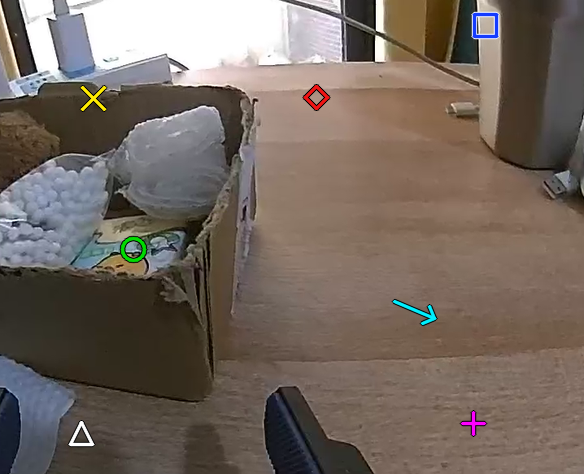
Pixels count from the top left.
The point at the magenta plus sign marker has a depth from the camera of sixteen centimetres.
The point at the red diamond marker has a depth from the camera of thirty-nine centimetres.
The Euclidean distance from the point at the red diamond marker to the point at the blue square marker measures sixteen centimetres.
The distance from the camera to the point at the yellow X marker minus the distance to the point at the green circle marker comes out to four centimetres.
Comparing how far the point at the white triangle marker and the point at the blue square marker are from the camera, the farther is the point at the blue square marker.
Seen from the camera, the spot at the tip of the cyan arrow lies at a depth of twenty centimetres.
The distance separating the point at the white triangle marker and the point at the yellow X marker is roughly sixteen centimetres.
